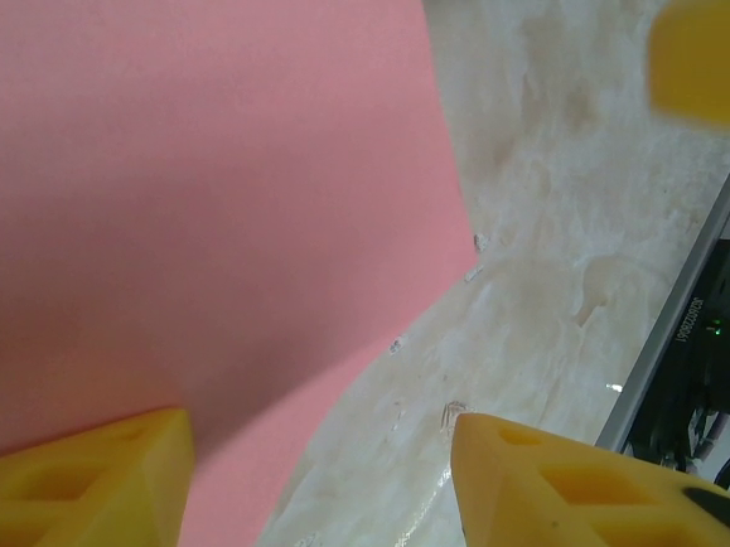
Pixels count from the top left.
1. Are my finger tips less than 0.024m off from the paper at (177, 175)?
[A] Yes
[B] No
B
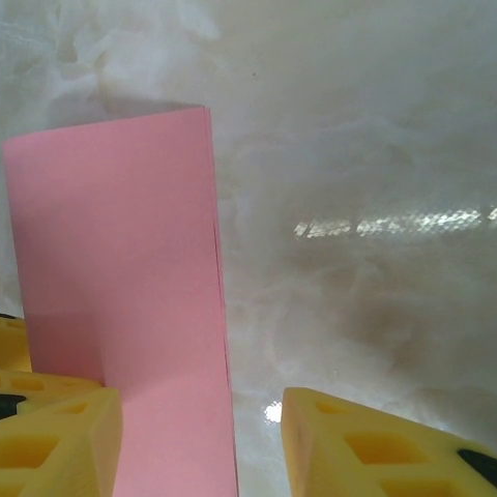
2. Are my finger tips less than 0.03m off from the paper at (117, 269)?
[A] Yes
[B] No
B
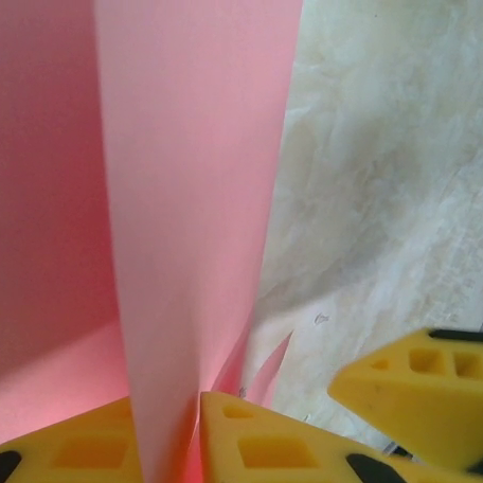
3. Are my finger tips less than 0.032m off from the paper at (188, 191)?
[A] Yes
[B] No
B
